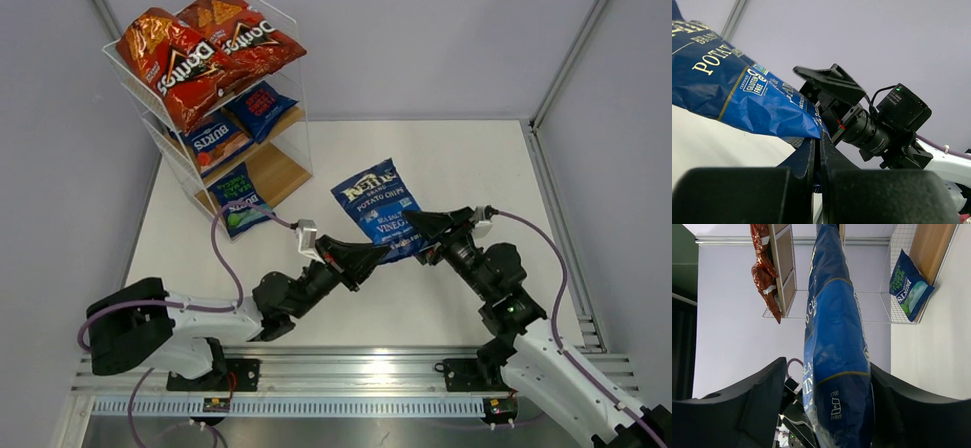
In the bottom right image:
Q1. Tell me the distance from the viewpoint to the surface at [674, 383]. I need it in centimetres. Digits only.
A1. 221.3

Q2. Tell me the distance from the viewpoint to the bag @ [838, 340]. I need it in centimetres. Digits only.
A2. 10.3

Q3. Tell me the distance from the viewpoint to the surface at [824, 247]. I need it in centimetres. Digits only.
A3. 15.5

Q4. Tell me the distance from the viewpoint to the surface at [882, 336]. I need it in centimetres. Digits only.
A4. 84.1

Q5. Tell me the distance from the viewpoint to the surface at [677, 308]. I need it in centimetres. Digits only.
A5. 223.7

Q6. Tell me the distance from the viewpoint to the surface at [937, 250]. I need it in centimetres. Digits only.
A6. 44.0

